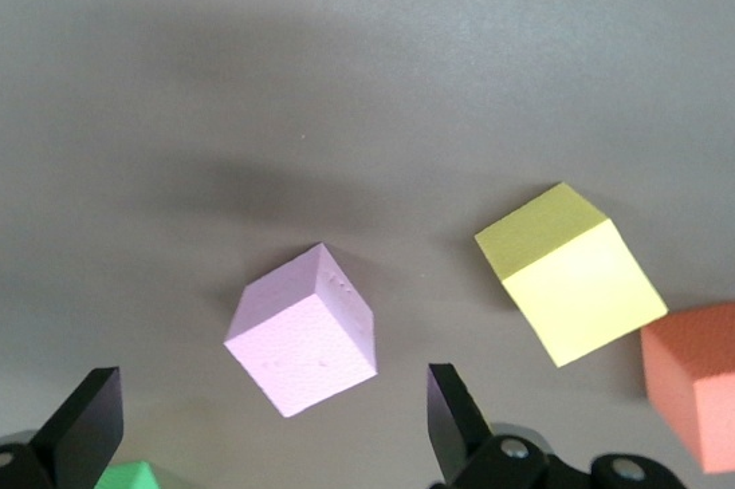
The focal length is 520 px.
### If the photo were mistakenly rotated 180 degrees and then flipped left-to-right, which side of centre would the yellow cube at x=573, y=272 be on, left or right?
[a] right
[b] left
[a] right

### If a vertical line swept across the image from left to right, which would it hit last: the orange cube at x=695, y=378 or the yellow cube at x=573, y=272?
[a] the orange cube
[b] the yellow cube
[a] the orange cube

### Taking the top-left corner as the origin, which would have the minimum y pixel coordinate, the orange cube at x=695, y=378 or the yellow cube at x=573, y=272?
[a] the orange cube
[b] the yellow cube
[b] the yellow cube

